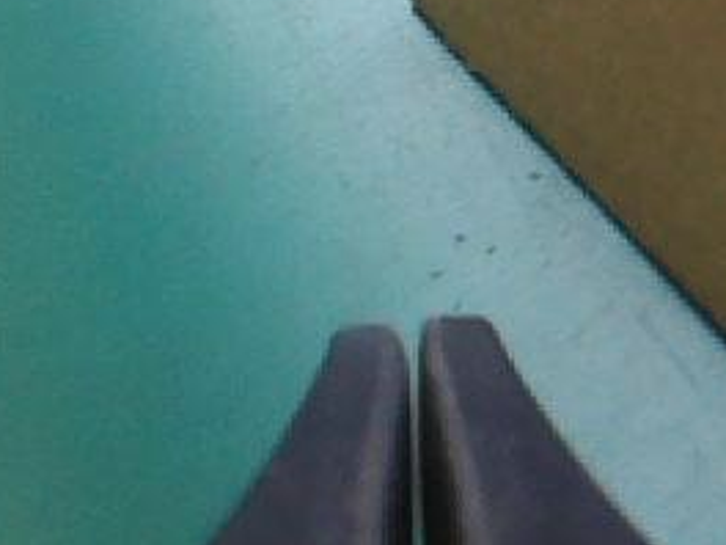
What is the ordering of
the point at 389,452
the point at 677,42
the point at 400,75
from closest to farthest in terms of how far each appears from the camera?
the point at 389,452, the point at 677,42, the point at 400,75

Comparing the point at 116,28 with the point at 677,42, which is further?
the point at 116,28

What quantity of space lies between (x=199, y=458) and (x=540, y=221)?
0.373ft

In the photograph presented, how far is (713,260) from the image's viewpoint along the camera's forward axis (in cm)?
34.6

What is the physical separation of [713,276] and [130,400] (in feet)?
0.54

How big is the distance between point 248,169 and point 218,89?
0.04 metres

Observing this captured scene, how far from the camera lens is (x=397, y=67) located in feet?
1.46

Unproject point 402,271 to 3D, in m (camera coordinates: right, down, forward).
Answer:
(0.011, 0.000, 0.392)

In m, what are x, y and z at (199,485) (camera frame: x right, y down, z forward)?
(-0.042, 0.054, 0.368)

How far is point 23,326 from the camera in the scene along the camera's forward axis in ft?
1.38

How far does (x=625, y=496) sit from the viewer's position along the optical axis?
0.33 meters

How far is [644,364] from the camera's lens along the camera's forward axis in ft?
1.16

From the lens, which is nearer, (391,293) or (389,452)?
(389,452)

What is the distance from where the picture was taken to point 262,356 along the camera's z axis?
0.39 m

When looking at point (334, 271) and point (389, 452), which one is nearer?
point (389, 452)

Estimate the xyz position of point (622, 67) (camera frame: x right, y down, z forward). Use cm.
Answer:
(6.8, -5.4, 35.3)

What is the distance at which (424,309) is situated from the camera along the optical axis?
15.02 inches

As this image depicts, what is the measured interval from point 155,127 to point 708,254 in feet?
0.65

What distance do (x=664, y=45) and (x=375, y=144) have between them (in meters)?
0.12

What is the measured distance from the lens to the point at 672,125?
34.1 cm

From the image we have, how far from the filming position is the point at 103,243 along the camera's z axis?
16.97 inches

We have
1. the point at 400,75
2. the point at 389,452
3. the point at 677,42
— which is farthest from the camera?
the point at 400,75
